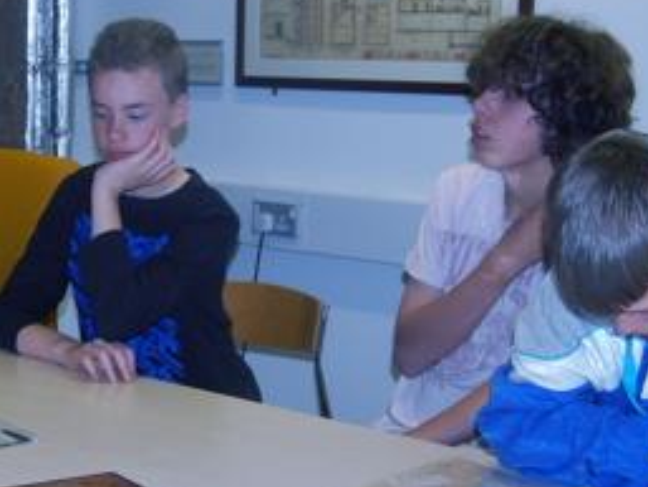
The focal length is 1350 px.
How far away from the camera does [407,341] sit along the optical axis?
2325mm

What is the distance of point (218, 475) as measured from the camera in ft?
5.28

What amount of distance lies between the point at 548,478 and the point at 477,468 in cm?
9

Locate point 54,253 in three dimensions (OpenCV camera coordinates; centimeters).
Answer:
(-47, 2, 230)

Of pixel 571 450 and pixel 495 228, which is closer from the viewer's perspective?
pixel 571 450

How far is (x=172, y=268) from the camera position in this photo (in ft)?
7.04

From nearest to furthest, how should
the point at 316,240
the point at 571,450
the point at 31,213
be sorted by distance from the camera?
the point at 571,450
the point at 31,213
the point at 316,240

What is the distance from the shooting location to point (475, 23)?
321cm

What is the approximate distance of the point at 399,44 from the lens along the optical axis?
3.33 metres

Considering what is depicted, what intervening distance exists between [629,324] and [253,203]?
6.95 feet

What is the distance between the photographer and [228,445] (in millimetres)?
1736

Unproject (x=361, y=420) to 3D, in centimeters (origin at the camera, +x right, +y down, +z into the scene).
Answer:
(9, 45, 348)

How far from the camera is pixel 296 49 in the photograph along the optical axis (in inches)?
138

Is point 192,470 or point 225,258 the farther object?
point 225,258

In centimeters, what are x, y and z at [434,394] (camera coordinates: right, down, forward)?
(19, 26, 237)

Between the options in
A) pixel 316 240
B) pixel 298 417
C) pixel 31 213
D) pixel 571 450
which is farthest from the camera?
pixel 316 240

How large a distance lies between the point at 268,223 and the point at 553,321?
1.94 meters

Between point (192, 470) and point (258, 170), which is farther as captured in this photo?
point (258, 170)

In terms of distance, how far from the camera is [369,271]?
11.3 feet

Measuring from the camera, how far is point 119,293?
2.11 metres

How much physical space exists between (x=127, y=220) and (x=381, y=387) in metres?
1.35

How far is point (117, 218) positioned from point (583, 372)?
86 cm

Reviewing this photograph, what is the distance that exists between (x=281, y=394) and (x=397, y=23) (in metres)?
1.04
